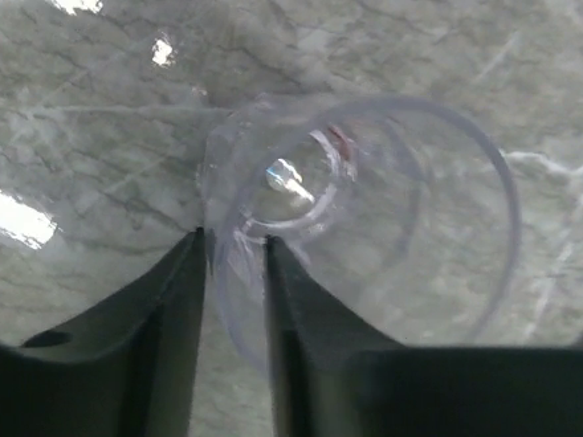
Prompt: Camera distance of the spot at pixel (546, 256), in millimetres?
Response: The spot at pixel (546, 256) sits about 275 millimetres away.

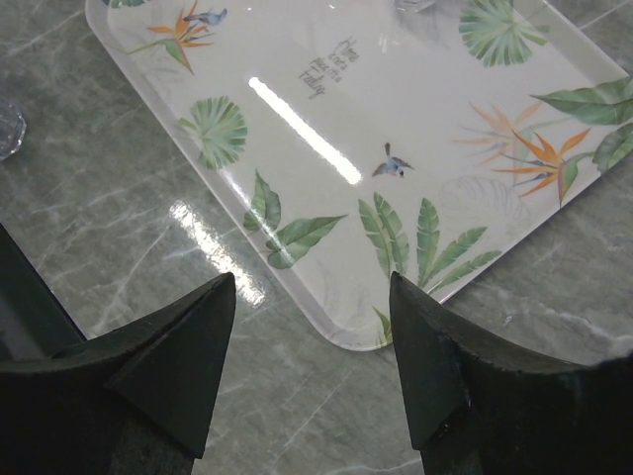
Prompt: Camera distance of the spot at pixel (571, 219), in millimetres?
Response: The spot at pixel (571, 219) sits about 302 millimetres away.

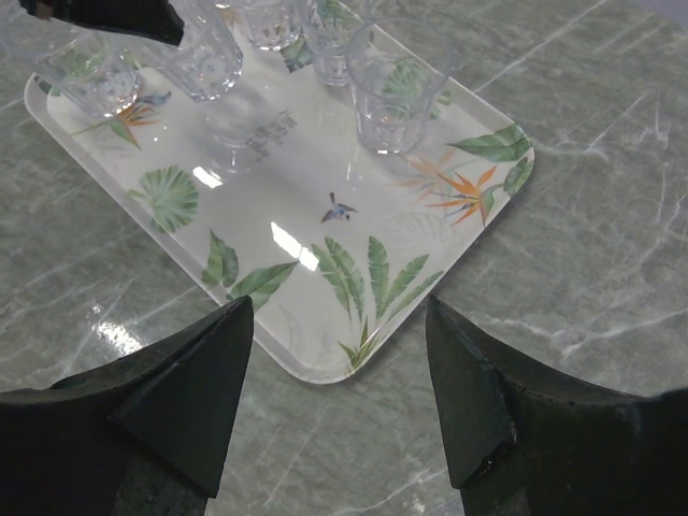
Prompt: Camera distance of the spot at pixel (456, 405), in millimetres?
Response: The spot at pixel (456, 405) sits about 102 millimetres away.

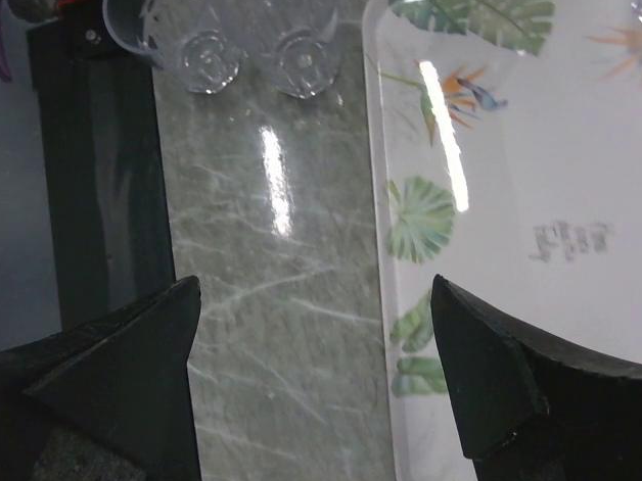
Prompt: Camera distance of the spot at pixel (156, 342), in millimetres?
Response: The spot at pixel (156, 342) sits about 113 millimetres away.

